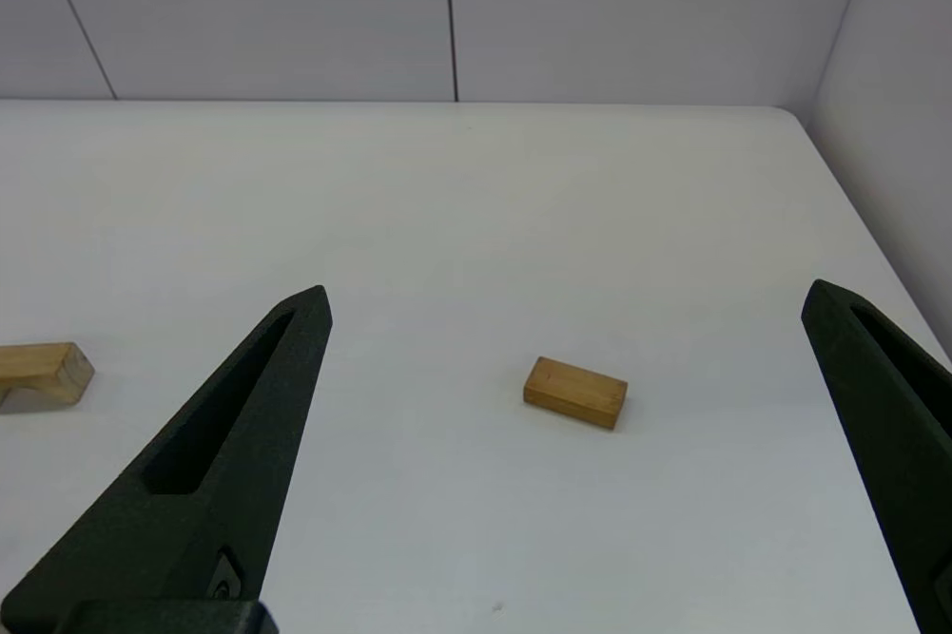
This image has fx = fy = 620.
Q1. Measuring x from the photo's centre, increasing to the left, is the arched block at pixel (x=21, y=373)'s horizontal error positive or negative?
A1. Positive.

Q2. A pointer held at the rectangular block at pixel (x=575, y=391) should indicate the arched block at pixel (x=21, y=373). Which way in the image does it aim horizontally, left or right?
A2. Left.

